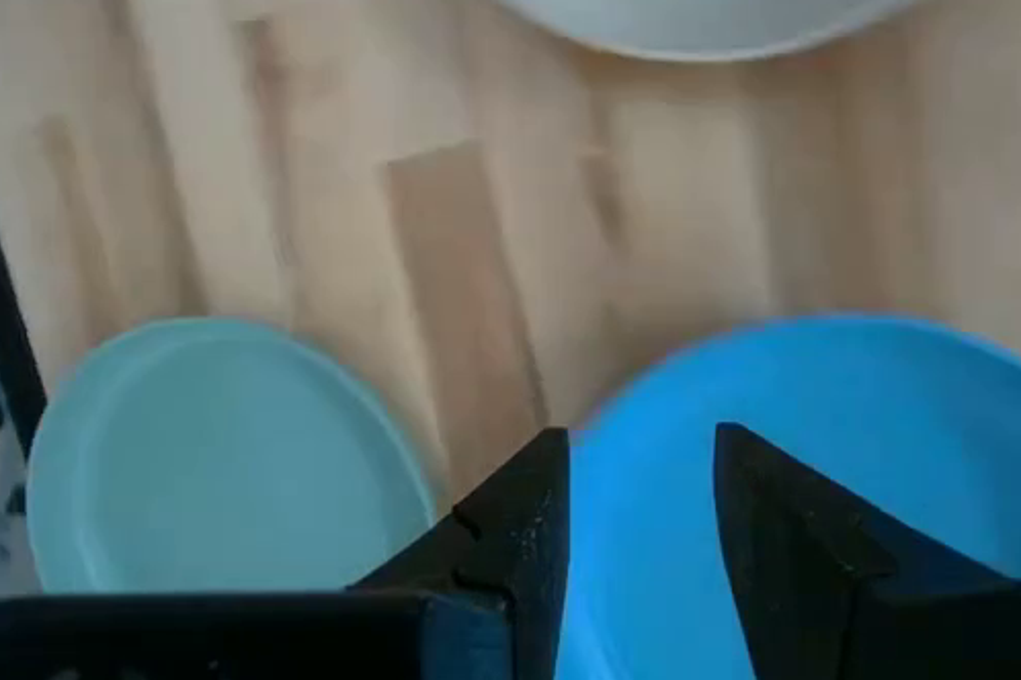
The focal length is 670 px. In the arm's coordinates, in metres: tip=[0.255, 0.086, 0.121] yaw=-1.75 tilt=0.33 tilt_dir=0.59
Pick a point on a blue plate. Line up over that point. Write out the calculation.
Blue plate: pixel (228, 480)
Going straight down, the gripper lands at: (694, 361)
Error right in the image ≈ -0.197 m
Error up in the image ≈ -0.061 m
Image right, in the arm's axes = (cos(yaw), sin(yaw)) = (cos(-1.75), sin(-1.75)) = (-0.178, -0.984)
Image up, in the arm's axes = (-sin(yaw), cos(yaw)) = (0.984, -0.178)
Move = error right * image right + error up * image up = -0.197 * (-0.178, -0.984) + (-0.061) * (0.984, -0.178) = (-0.025, 0.205) m
Target = tip + move = (0.255, 0.086) + (-0.025, 0.205) = (0.230, 0.291) m
Length of the move = sqrt((-0.025)^2 + 0.205^2) = 0.207 m
Lined up before moving (within 0.02 m)? 0.207 >= 0.02, so no
